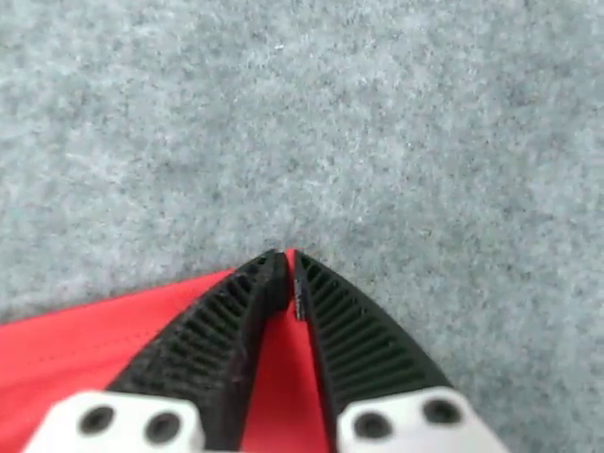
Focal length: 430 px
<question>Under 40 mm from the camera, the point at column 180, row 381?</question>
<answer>No</answer>
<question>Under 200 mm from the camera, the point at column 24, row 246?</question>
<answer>Yes</answer>
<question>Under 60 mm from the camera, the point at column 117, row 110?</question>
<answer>No</answer>
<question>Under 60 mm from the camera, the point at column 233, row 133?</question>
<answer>No</answer>
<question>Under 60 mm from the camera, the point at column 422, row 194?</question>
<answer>No</answer>
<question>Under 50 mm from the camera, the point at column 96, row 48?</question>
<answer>No</answer>
